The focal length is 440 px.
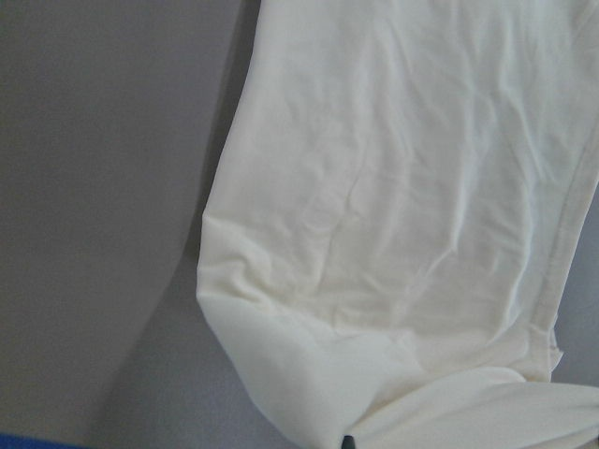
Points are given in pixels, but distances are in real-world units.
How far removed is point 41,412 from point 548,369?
33.1cm

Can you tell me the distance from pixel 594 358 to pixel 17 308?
1.380ft

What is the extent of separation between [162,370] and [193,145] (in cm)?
11.6

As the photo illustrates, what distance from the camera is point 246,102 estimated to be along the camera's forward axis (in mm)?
219

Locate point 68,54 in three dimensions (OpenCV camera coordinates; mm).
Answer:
(-99, -74, 186)

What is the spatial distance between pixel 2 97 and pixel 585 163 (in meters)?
0.376

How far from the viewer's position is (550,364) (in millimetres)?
329

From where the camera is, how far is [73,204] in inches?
7.73

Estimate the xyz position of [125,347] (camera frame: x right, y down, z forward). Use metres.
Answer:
(-0.086, 0.060, 0.216)

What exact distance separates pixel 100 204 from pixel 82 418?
10.7cm

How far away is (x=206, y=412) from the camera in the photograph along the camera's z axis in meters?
0.238

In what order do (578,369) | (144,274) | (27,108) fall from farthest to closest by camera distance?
(578,369)
(144,274)
(27,108)

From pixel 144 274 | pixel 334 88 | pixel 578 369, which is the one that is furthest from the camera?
pixel 578 369

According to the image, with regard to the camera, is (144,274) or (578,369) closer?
(144,274)

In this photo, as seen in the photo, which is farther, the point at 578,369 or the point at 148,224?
the point at 578,369

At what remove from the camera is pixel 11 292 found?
0.634 ft

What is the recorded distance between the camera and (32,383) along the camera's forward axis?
0.203m

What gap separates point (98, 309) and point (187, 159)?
0.083 meters

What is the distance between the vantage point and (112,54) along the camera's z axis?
0.631 feet

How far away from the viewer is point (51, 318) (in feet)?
0.659

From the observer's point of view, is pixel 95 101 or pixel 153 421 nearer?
pixel 95 101

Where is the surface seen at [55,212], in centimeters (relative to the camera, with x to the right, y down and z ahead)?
(-10.9, -0.6, 19.4)

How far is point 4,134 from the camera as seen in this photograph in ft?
0.598
